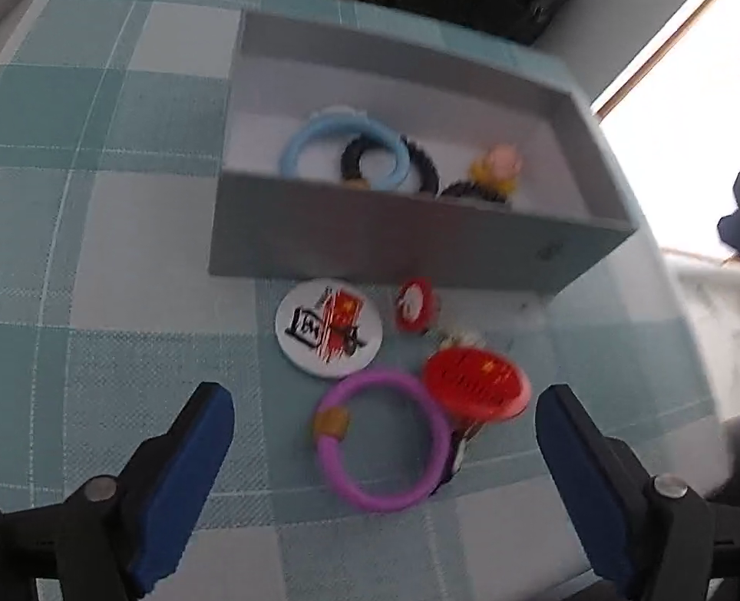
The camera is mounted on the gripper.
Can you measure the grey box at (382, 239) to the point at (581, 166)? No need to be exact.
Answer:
13 centimeters
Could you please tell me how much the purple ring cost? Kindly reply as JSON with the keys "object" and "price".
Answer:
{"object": "purple ring", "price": "cannot be determined from the photo"}
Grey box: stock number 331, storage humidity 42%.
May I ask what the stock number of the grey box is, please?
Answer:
The stock number of the grey box is 331.
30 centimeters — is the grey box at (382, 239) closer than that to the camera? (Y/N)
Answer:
Y
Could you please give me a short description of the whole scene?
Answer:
An open grey box holding a light blue ring, dark coiled bands and a small pink and yellow item sits on a checked cloth. In front of it are a round white badge with red and black markings, a purple ring, a red oval item and a small red and white item. Two dark gripper fingers with blue inner pads reach in from the lower left and right.
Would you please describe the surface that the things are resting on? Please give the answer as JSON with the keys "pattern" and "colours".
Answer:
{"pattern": "checked", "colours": ["blue-green", "white"]}
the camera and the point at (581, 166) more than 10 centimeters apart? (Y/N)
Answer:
Y
